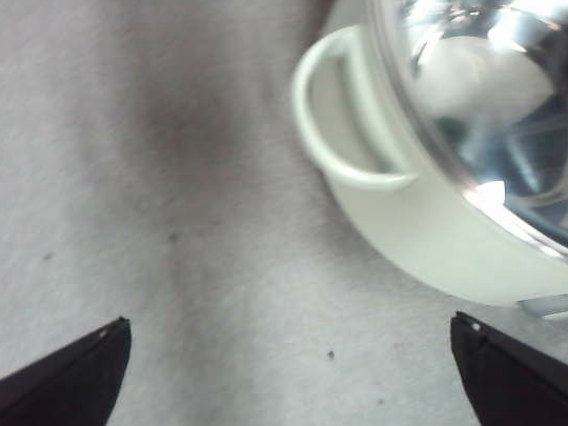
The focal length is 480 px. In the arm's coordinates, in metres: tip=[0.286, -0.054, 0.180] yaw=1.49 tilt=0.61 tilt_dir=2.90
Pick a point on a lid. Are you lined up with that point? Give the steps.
Lid: pixel (502, 67)
Where the gripper would land if lowered straight down: (261, 343)
Offset right in the picture: about 0.169 m
Offset up in the picture: about 0.192 m
Picture right, in the arm's axes = (cos(yaw), sin(yaw)) = (cos(1.49), sin(1.49)) = (0.081, 0.997)
Picture up, in the arm's axes = (-sin(yaw), cos(yaw)) = (-0.997, 0.081)
Move = offset right * picture right + offset up * picture up = 0.169 * (0.081, 0.997) + 0.192 * (-0.997, 0.081) = (-0.178, 0.184) m
New position = tip + move = (0.286, -0.054) + (-0.178, 0.184) = (0.108, 0.130) m
Distance to move = sqrt((-0.178)^2 + 0.184^2) = 0.256 m
Lined up (within 0.02 m)? 0.256 >= 0.02, so no
